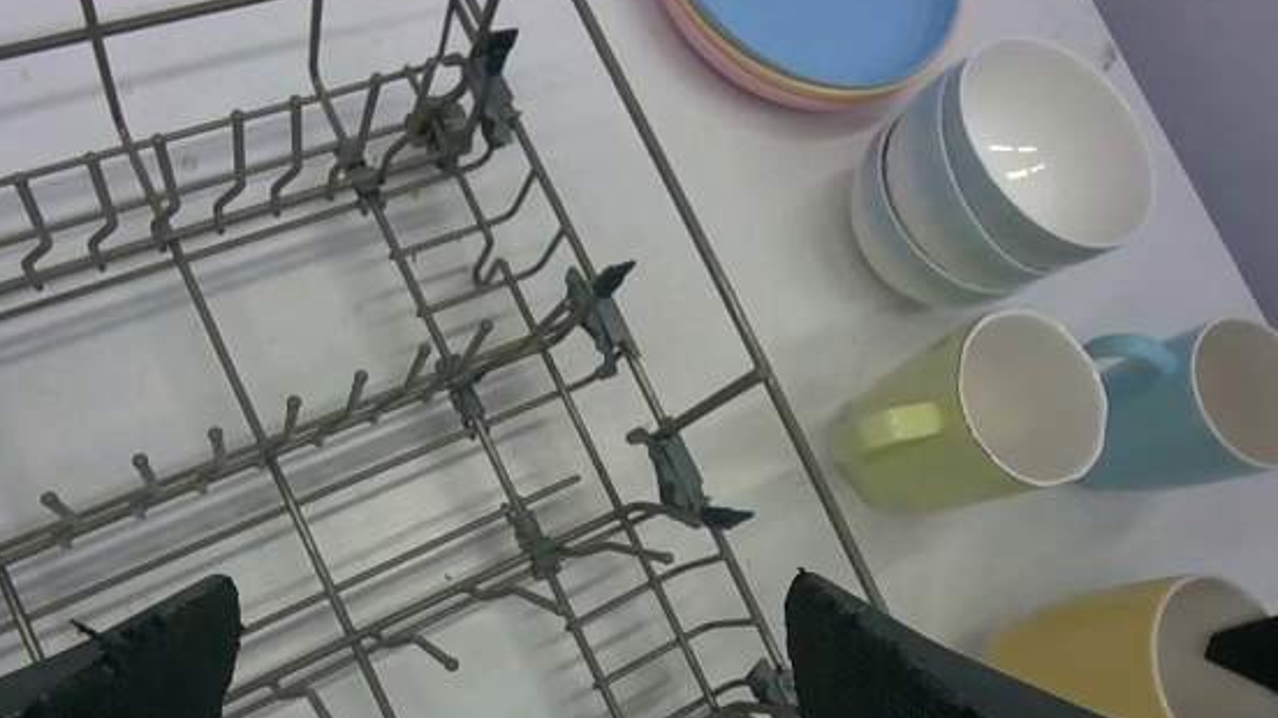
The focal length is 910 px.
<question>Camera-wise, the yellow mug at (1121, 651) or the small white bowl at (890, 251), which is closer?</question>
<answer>yellow mug</answer>
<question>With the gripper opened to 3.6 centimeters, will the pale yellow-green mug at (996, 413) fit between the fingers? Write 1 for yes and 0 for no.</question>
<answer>0</answer>
